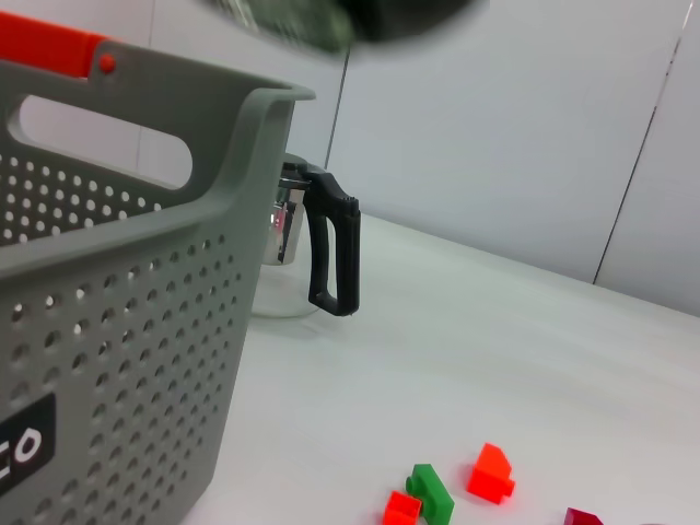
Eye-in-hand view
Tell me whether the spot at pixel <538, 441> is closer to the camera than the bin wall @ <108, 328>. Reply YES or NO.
NO.

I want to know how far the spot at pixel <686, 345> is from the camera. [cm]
Somewhere near 67.8 cm.

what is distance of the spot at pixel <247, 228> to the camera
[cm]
Roughly 26.4 cm from the viewpoint.

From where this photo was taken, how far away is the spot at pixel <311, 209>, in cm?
Approximately 50.0 cm.

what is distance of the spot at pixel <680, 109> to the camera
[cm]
It's 76.3 cm away.

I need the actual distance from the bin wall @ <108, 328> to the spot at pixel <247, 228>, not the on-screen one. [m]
Somewhere around 0.084 m.

